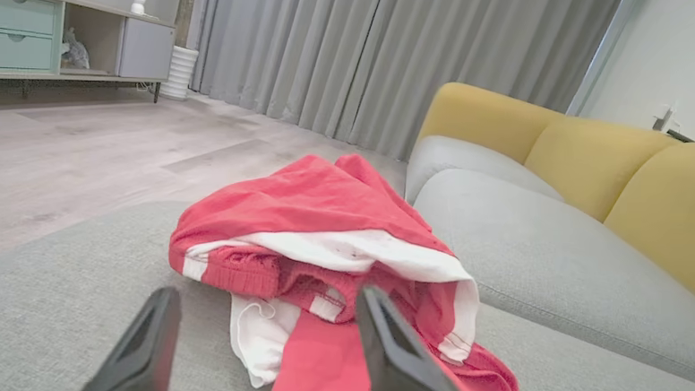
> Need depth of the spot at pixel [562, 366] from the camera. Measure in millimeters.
about 383 mm
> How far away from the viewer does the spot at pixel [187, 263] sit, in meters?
about 0.271 m
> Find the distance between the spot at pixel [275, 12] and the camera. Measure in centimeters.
about 374.5 cm
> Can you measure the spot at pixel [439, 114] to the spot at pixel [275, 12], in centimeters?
about 168.6 cm
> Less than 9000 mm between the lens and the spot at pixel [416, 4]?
yep
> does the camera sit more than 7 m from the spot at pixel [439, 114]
nope
